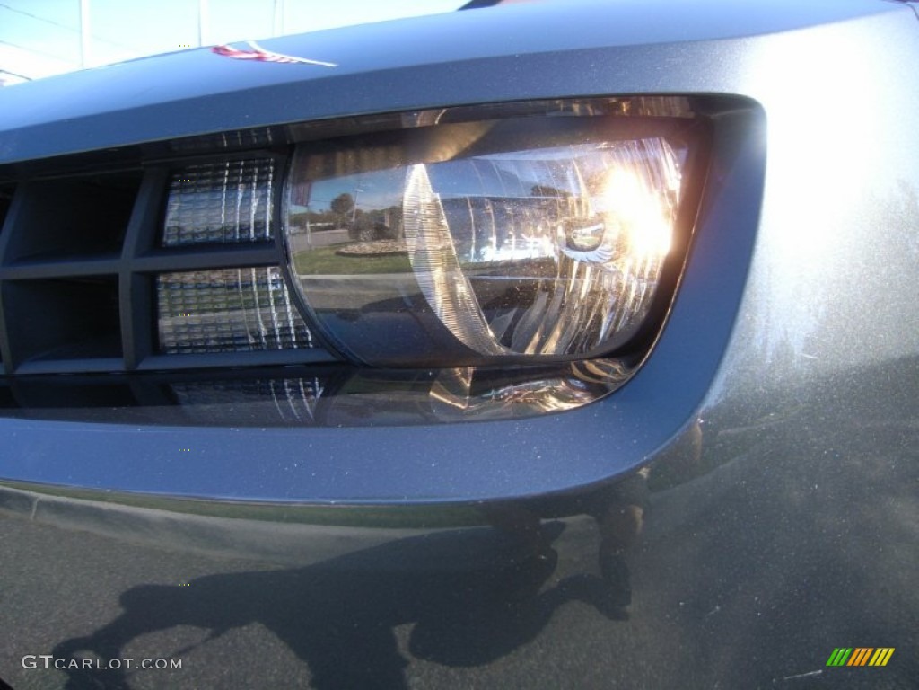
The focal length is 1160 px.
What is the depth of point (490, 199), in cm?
76.2
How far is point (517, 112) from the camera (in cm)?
74.5
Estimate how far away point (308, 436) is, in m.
0.730
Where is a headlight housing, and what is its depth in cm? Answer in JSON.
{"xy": [494, 231], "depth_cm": 76.3}
